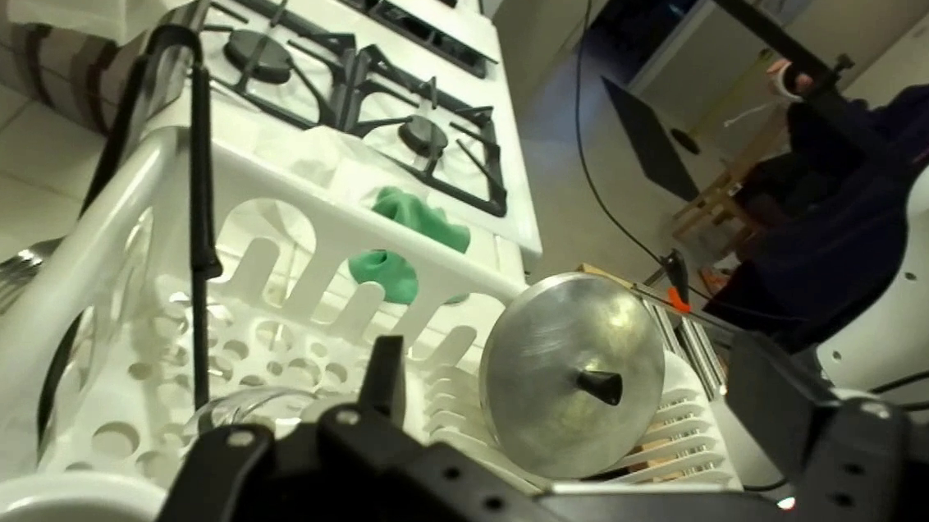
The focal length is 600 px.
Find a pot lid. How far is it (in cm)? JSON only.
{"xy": [548, 363], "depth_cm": 45.4}
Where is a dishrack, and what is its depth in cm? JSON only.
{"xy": [329, 221], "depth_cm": 39.9}
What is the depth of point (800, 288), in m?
0.991
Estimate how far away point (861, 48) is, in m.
4.053
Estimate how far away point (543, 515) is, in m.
0.079
